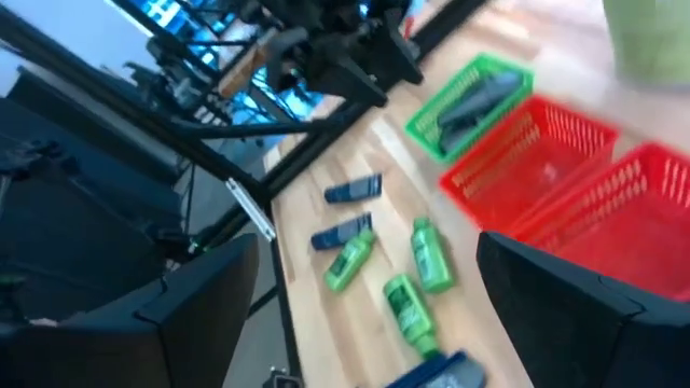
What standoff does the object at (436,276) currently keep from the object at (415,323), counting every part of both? 1.0 centimetres.
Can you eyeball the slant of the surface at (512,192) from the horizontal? 1°.
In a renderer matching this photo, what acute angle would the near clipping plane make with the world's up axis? 38°.
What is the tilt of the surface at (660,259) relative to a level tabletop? 1°.
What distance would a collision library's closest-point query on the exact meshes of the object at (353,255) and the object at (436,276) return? 7.8 centimetres.
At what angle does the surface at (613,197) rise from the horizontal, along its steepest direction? 80°.
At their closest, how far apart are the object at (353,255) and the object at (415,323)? 7.5 centimetres.
